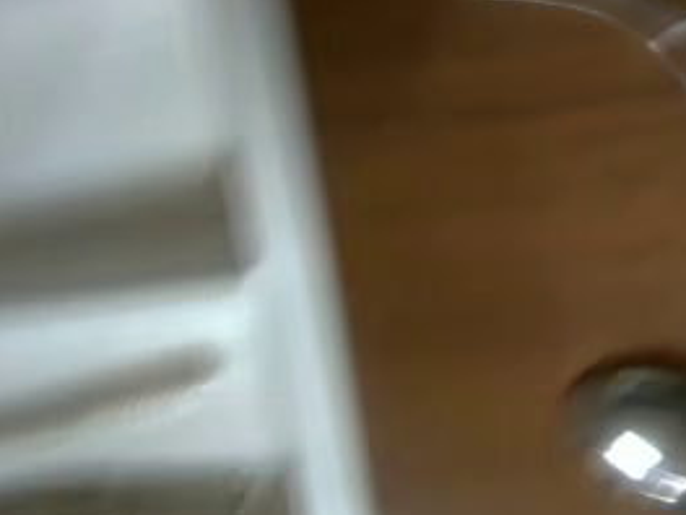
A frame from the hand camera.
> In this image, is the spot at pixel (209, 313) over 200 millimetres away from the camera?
yes
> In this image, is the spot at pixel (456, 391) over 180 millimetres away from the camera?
yes
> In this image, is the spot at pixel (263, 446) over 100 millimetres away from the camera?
yes
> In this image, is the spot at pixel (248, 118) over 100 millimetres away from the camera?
yes
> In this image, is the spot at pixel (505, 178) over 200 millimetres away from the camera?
yes
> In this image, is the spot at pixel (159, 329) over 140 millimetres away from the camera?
yes
